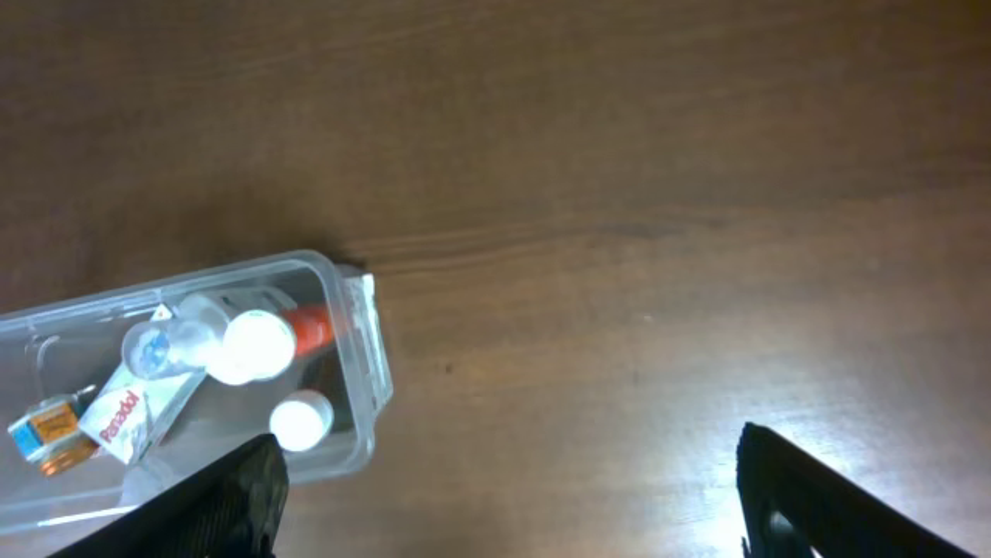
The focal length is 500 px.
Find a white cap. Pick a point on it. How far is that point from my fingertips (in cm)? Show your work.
Where the fingertips would meet: pixel (489, 462), depth ≈ 9.5 cm
White cap: pixel (301, 419), depth ≈ 27.8 cm
Forward = object depth - fingertip depth = 27.8 - 9.5 = 18.3 cm
Right of the fingertips ≈ -10.5 cm
Down from the fingertips ≈ 4.4 cm
Total distance = √(forward² + right² + down²) = √(18.3² + (-10.5)² + 4.4²) = 21.6 cm
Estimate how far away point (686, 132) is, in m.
0.365
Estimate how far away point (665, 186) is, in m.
0.368
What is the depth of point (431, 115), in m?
0.377
